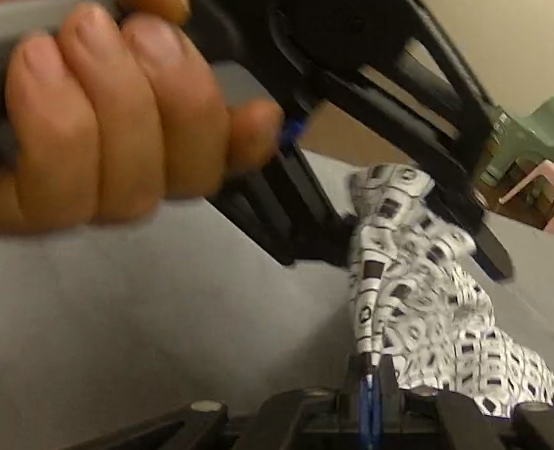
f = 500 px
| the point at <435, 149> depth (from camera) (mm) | 196 |
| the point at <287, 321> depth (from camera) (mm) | 305 |
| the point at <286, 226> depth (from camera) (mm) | 242 |
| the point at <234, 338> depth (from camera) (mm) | 279 |
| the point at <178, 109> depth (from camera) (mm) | 157 |
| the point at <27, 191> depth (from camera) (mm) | 141 |
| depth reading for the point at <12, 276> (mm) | 251 |
